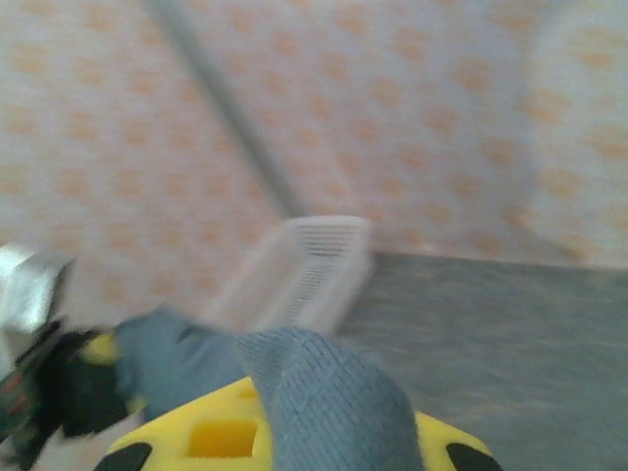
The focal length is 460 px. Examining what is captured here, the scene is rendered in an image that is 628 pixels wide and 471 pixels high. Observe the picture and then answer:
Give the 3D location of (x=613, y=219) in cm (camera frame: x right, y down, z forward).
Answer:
(41.1, -2.2, 64.5)

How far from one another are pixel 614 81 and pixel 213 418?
0.606m

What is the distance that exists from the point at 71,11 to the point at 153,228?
0.391 meters

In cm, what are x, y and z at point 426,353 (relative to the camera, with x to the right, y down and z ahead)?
(17.7, 18.5, 74.4)

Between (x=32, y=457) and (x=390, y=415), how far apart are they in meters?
0.313

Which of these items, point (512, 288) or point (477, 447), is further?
point (512, 288)

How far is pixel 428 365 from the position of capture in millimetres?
724

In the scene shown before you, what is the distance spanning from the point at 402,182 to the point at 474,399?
14.58 inches

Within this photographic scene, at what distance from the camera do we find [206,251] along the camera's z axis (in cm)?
94.0

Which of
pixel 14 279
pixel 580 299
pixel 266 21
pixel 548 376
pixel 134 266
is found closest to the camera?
pixel 14 279

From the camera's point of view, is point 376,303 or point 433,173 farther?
point 376,303

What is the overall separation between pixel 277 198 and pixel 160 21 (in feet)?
1.417

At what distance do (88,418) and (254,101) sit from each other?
2.322 ft

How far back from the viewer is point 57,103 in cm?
72.1

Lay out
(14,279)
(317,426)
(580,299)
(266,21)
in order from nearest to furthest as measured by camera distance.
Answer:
(317,426) < (14,279) < (580,299) < (266,21)

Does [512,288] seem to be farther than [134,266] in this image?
No

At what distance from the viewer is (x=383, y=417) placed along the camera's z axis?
0.064 meters

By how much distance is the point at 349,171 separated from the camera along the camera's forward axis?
2.917 ft

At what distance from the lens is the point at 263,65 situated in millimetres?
815

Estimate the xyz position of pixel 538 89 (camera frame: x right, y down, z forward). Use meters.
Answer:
(0.279, -0.182, 0.575)

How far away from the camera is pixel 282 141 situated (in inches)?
37.06

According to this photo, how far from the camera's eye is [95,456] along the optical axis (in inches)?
31.67

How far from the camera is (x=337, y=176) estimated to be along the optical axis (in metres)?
0.920
